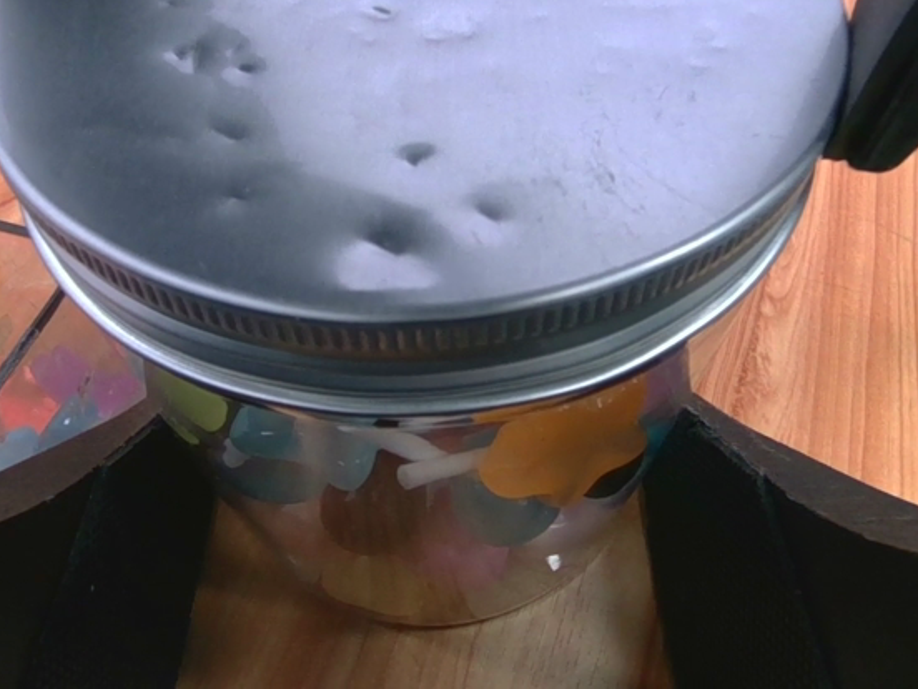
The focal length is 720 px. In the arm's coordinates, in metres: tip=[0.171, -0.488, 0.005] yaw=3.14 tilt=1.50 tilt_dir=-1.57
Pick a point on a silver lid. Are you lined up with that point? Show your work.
Silver lid: at (406, 130)
Where the gripper would land if lowered vertically: (430, 384)
Gap right in the picture ≈ 0.002 m
Gap up in the picture ≈ -0.028 m, ignoring height (the point only appears above the landing spot because of the viewpoint)
Picture right, in the arm's axes = (cos(yaw), sin(yaw)) = (cos(3.14), sin(3.14)) = (-1.000, 0.002)
Picture up, in the arm's axes = (-sin(yaw), cos(yaw)) = (-0.002, -1.000)
Move = gap right · picture right + gap up · picture up = 0.002 · (-1.000, 0.002) + (-0.028) · (-0.002, -1.000) = (-0.002, 0.028) m
New position = tip + move = (0.171, -0.488) + (-0.002, 0.028) = (0.169, -0.460) m
Length of the move = √((-0.002)² + 0.028²) = 0.028 m
Lined up (within 0.02 m)? 0.028 ≥ 0.02, so no
